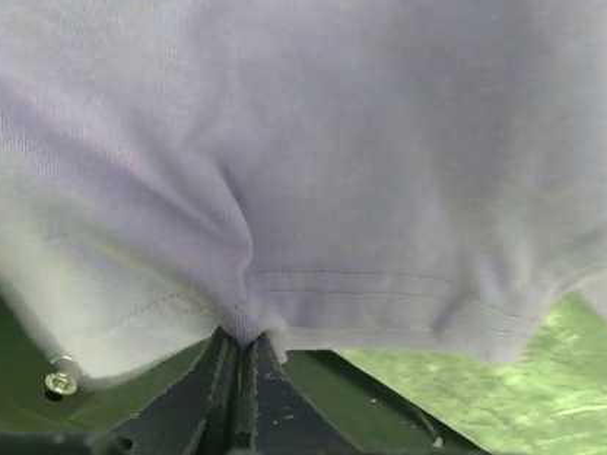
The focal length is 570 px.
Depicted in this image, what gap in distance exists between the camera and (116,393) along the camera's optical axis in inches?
7.35

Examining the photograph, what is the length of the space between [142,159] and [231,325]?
0.159 feet

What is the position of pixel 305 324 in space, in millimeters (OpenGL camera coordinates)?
(1, -29, -166)

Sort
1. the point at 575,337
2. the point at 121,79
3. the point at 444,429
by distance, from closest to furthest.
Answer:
the point at 121,79
the point at 575,337
the point at 444,429

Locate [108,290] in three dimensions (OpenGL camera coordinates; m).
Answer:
(-0.055, -0.018, -0.158)

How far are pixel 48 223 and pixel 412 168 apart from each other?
0.09m

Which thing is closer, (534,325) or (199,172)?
(199,172)

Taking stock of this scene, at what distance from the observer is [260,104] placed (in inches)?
5.26

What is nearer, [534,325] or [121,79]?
[121,79]

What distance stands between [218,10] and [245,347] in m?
0.07

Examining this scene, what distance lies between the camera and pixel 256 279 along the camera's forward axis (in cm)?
15.9

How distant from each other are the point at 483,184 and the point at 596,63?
0.114 ft

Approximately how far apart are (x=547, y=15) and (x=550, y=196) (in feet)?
0.14

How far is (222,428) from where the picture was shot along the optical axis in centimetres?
8.1

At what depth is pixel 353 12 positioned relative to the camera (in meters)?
0.12

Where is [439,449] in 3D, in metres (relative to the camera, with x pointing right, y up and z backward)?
(0.049, -0.081, -0.204)

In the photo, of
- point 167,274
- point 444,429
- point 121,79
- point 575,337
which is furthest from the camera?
point 444,429

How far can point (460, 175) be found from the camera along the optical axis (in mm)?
144

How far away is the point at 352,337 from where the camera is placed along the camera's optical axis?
0.557 ft

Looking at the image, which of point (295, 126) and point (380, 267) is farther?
point (380, 267)

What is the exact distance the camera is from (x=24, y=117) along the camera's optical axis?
130mm

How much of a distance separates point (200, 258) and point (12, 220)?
50 millimetres

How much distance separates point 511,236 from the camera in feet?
0.49
